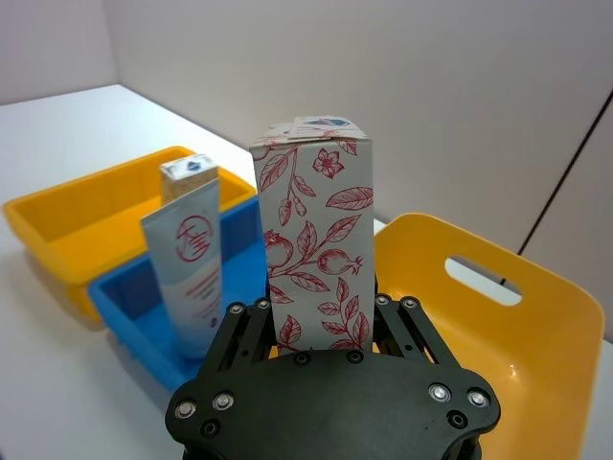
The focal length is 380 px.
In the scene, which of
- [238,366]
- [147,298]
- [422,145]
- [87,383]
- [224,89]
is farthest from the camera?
[224,89]

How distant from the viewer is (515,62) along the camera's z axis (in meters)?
0.343

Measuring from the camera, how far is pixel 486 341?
0.359 m

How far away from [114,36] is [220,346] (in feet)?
2.962

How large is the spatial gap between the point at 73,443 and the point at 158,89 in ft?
2.265

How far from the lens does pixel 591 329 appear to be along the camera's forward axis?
10.76 inches

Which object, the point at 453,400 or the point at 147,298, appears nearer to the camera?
the point at 453,400

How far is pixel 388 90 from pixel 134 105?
1.950ft

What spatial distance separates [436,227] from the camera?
343mm

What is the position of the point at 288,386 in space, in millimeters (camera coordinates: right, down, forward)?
(-6, 46, 108)

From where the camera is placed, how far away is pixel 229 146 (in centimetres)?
70.7

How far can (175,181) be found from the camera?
0.422m

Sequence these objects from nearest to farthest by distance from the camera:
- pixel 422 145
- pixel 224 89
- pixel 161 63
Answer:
pixel 422 145, pixel 224 89, pixel 161 63

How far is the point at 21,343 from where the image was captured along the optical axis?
0.358 meters

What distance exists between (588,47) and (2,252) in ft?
2.086

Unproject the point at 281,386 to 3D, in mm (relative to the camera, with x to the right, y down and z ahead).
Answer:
(-8, 46, 109)

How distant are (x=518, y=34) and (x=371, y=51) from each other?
0.159 meters

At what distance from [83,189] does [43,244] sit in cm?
11.2

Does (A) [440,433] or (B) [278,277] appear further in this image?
(B) [278,277]

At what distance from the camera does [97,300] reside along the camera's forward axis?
32.1 centimetres

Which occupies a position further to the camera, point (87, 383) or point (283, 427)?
point (87, 383)

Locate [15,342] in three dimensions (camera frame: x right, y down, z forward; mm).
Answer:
(-281, 110, 358)

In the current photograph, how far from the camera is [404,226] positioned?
36.3 centimetres
